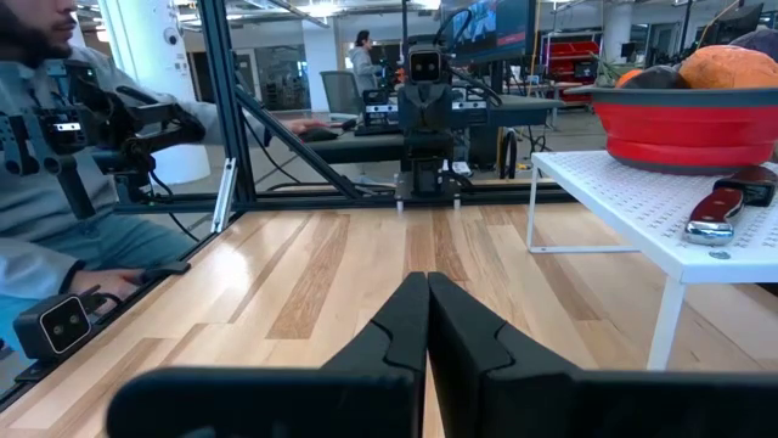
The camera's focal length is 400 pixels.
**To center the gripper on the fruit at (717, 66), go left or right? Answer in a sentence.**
To reach the fruit at (717, 66), the hand has to go right.

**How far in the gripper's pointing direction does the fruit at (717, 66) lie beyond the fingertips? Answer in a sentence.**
The forward distance from the fingertips along the approach axis to the fruit at (717, 66) is 10.9 inches.

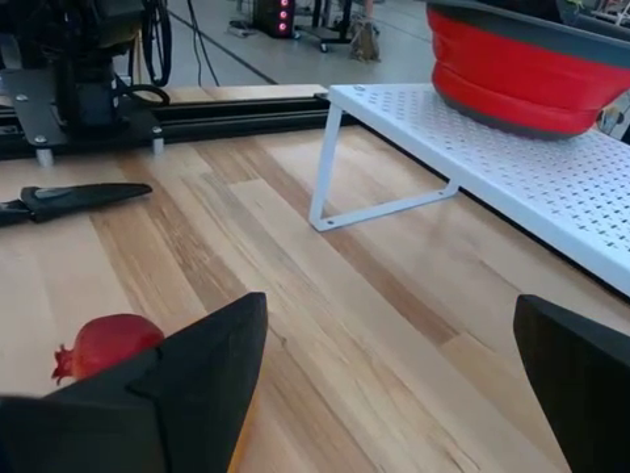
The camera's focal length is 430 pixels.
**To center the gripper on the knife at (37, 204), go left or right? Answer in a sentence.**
To reach the knife at (37, 204), the hand has to go left.

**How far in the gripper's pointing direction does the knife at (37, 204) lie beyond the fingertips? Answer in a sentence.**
The forward distance from the fingertips along the approach axis to the knife at (37, 204) is 9.1 inches.

